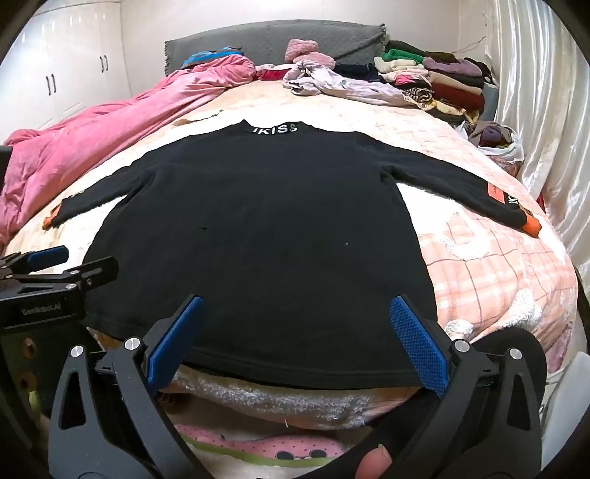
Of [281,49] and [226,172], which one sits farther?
[281,49]

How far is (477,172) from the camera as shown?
1.155 ft

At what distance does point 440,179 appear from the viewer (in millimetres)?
294

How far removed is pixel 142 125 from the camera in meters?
0.611

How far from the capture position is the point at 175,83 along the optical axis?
771mm

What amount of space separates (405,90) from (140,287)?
1.844 m

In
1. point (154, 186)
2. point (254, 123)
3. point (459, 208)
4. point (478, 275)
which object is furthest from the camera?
point (254, 123)

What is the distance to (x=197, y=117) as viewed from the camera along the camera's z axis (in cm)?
64.0

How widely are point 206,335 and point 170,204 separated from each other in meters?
0.183

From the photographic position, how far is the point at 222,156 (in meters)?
0.355

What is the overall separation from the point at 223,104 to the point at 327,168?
30.47 inches

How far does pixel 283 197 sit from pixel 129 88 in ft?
10.334

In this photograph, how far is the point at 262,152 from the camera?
363 millimetres

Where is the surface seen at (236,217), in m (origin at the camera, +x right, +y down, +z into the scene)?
(-0.065, -0.019, 0.247)

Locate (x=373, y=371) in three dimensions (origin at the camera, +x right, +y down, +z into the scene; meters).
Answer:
(0.061, 0.107, 0.146)

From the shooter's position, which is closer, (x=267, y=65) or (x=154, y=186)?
(x=154, y=186)

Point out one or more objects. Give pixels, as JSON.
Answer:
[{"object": "white curtain", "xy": [546, 111]}, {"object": "bed", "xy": [490, 280]}]

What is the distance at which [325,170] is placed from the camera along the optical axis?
317 mm
